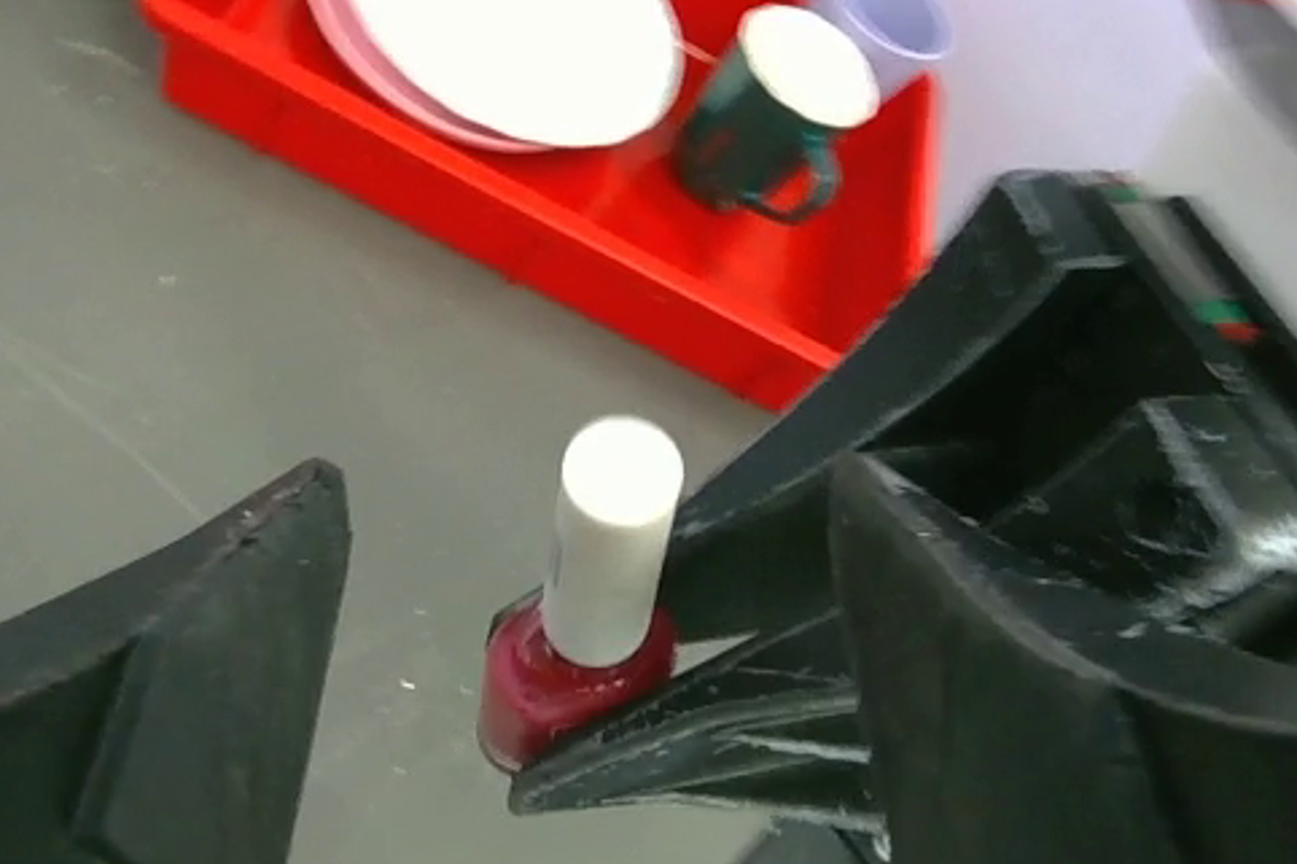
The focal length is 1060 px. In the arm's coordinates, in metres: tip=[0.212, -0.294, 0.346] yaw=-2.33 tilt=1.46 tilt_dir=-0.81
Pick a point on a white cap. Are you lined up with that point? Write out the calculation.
White cap: pixel (622, 472)
Where the gripper would land if lowered vertically: (585, 481)
Gap right in the picture ≈ -0.004 m
Gap up in the picture ≈ -0.008 m
Picture right, in the arm's axes = (cos(yaw), sin(yaw)) = (cos(-2.33), sin(-2.33)) = (-0.688, -0.725)
Picture up, in the arm's axes = (-sin(yaw), cos(yaw)) = (0.725, -0.688)
Move = gap right · picture right + gap up · picture up = -0.004 · (-0.688, -0.725) + (-0.008) · (0.725, -0.688) = (-0.003, 0.008) m
Goal = tip + move = (0.212, -0.294) + (-0.003, 0.008) = (0.209, -0.286) m
Length of the move = √((-0.003)² + 0.008²) = 0.009 m
Lined up (within 0.02 m)? 0.009 < 0.02, so yes
